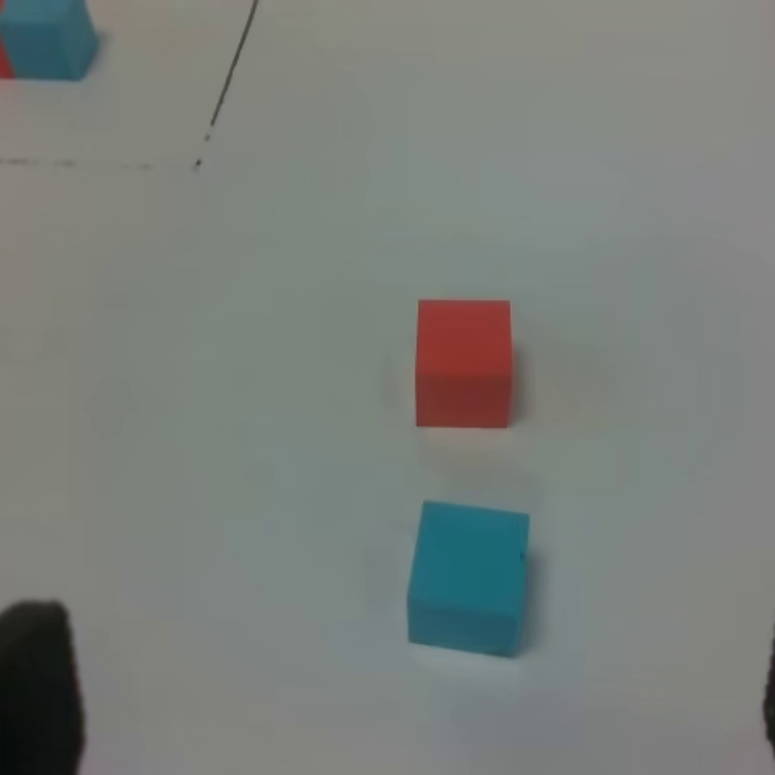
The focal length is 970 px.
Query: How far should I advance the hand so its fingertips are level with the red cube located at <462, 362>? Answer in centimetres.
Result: 27.0
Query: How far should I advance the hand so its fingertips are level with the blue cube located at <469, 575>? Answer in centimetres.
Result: 18.9
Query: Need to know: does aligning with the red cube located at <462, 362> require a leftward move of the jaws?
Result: no
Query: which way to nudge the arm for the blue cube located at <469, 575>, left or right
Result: right
